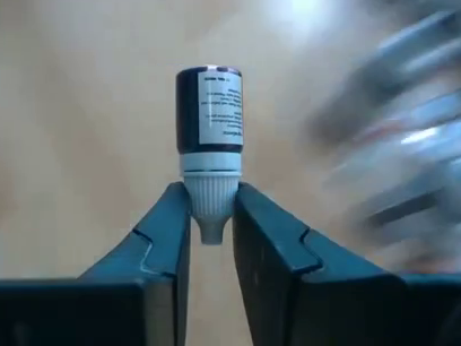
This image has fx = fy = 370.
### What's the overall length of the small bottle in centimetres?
Around 5 cm, longest side.

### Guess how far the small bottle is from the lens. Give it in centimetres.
That's 9 cm.

